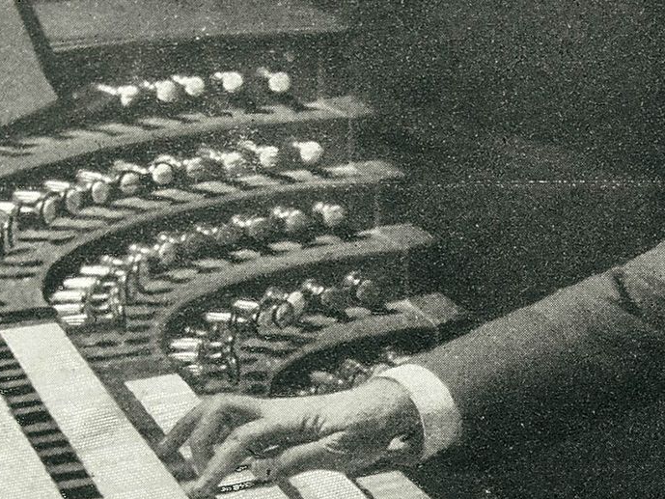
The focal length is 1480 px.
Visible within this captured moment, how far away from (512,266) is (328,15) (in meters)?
0.50

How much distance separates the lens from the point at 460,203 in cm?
217

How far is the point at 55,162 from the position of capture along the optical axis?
2.53m

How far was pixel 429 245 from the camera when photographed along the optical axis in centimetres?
210

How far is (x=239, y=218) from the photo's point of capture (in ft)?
7.74

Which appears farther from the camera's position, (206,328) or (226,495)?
(206,328)

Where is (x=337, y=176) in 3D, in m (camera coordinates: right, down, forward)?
(0.01, -0.11, 2.32)

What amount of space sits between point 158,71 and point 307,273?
0.59 meters

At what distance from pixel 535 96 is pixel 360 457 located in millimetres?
525

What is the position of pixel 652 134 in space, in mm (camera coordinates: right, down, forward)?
(398, -143, 1823)

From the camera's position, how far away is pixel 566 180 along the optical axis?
1.89 meters

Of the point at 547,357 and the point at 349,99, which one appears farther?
the point at 349,99

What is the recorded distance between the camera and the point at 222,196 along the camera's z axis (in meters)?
2.43

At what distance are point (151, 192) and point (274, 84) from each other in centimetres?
28

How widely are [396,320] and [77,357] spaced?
1.43 ft

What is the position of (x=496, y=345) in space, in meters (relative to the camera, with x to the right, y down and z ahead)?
(0.21, 0.12, 1.88)

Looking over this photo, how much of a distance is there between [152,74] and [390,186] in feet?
1.98

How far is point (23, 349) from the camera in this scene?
1993 mm

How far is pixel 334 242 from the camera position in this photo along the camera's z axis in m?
2.26

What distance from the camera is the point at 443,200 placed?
2179 millimetres

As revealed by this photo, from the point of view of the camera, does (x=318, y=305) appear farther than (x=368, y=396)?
Yes
